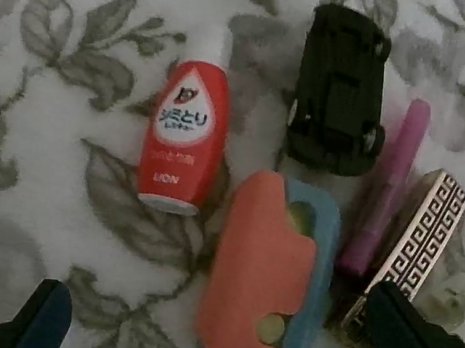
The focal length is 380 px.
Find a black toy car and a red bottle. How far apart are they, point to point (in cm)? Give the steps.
Black toy car: at (335, 133), depth ≈ 12.4 cm
Red bottle: at (188, 125), depth ≈ 12.5 cm
Offset across the image ≈ 5.0 cm
Depth offset = 12.5 − 12.4 = 0.1 cm
Distance = √(offset across the image² + depth offset²) = √(5.0² + 0.1²) = 5.0 cm
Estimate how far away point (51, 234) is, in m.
0.129
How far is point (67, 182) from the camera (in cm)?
13.4
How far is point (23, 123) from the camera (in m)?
0.137
